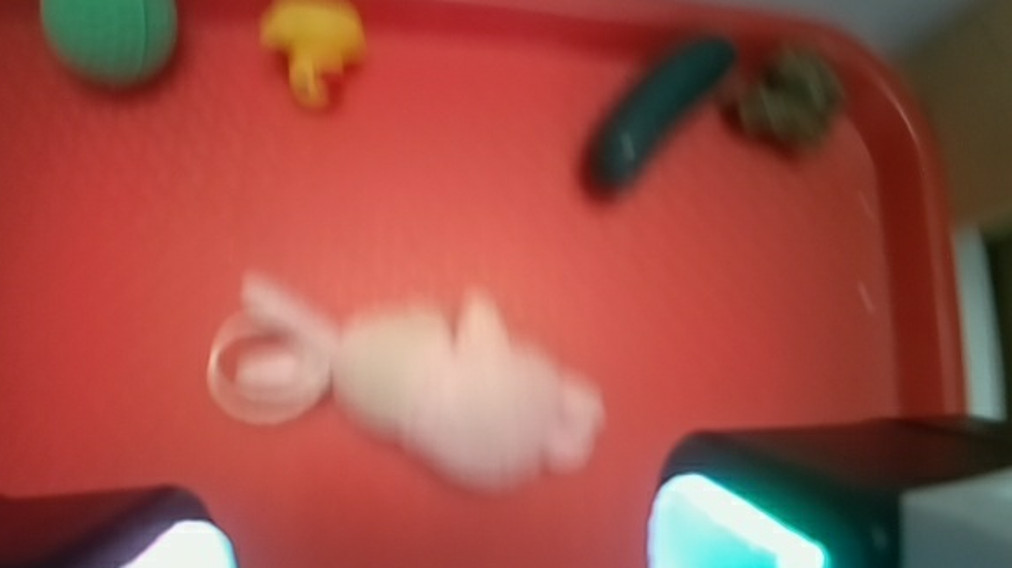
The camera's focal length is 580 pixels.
Horizontal move in the image needed to bring the dark green oblong toy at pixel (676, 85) to the yellow duck: left.
compared to the red tray at pixel (762, 286), the textured green ball is more to the left in this shot.
Considering only the image's vertical axis, the way the red tray at pixel (762, 286) lies from the dark green oblong toy is down.
